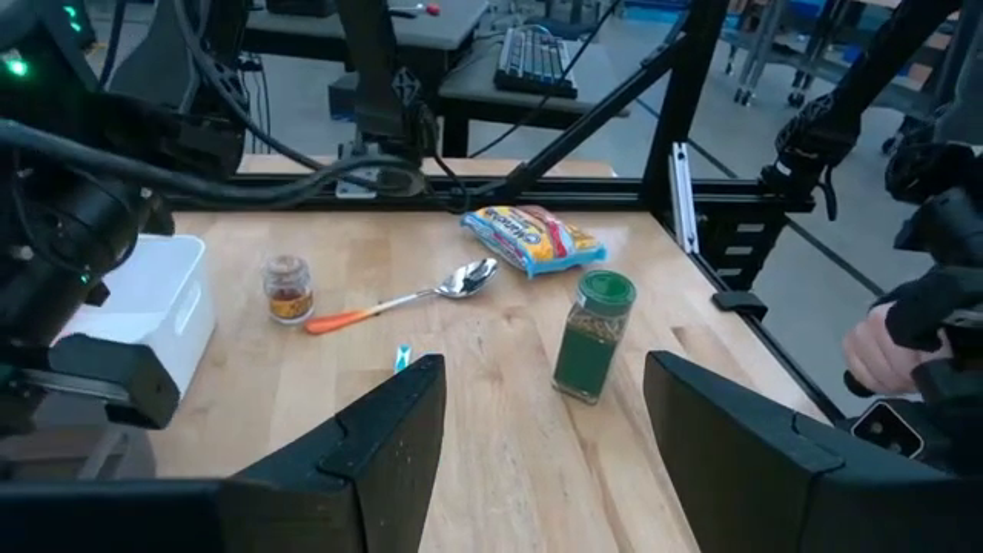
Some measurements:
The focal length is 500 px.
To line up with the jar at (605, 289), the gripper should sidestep right.
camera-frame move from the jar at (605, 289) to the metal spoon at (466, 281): 11.4 centimetres left, 0.6 centimetres up and 14.1 centimetres forward
